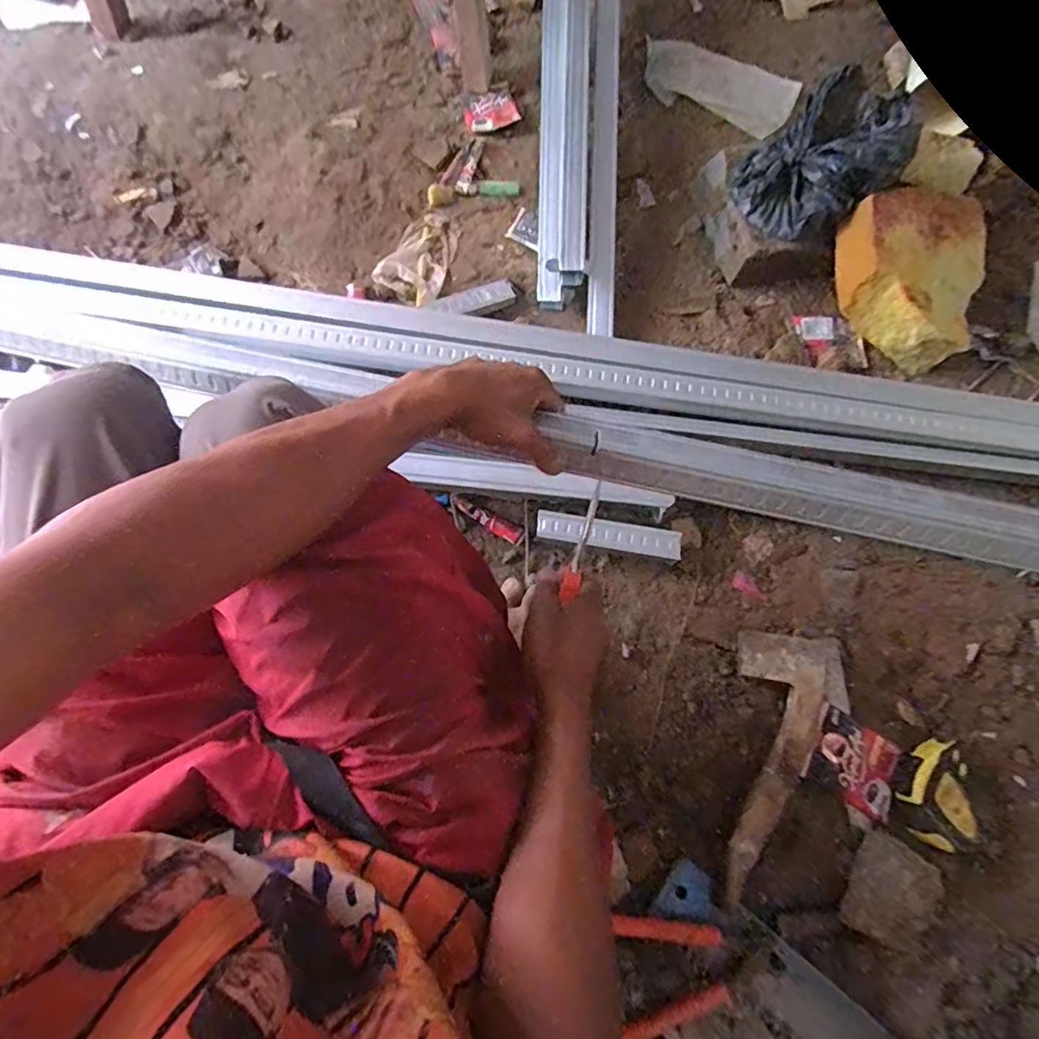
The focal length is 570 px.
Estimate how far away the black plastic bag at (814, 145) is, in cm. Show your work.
Opposite edges: (756, 233), (902, 90)
Physical span ≈ 28.3 cm
Apparent span = √((902 - 756)² + (233 - 90)²) = 204 px
Distance = focal length × physical span / apparent span = 570 × 28.3 / 204 = 79.1 cm
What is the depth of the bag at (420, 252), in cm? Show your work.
Opposite edges: (443, 211), (378, 290)
Physical span ≈ 15.7 cm
Apparent span = √((443 - 378)² + (290 - 211)²) = 102 px
Distance = focal length × physical span / apparent span = 570 × 15.7 / 102 = 87.7 cm
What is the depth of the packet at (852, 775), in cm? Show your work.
Opposite edges: (879, 734), (851, 824)
Physical span ≈ 10.6 cm
Apparent span = √((879 - 851)² + (824 - 734)²) = 94 px
Distance = focal length × physical span / apparent span = 570 × 10.6 / 94 = 64.3 cm
